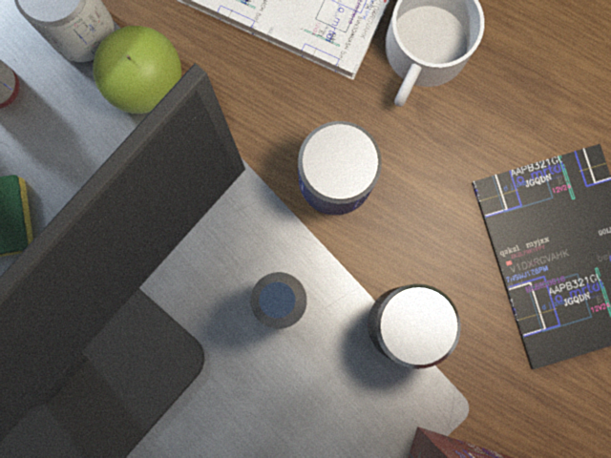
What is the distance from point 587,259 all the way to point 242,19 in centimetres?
41.4

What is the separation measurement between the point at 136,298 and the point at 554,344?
409 millimetres

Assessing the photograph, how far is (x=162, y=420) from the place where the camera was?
893 millimetres

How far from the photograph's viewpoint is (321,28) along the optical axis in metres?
0.90

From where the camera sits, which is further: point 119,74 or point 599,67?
point 599,67

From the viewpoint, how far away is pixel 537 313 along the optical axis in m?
0.89

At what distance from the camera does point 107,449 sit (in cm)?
88.0

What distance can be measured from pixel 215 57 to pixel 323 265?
0.778 ft

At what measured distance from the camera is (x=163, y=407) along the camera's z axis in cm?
88.4

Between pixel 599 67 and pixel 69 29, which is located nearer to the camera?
pixel 69 29

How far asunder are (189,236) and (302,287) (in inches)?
6.45

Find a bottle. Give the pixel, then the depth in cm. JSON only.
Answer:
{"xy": [278, 300], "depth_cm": 75.5}

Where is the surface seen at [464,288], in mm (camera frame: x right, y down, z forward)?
(158, 59, 905)

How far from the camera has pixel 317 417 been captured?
0.89 meters

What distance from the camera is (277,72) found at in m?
0.92

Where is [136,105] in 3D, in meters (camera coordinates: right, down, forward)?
(-0.159, -0.117, 0.864)

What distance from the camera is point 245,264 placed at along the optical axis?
2.973 feet

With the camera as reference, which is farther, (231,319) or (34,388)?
(231,319)
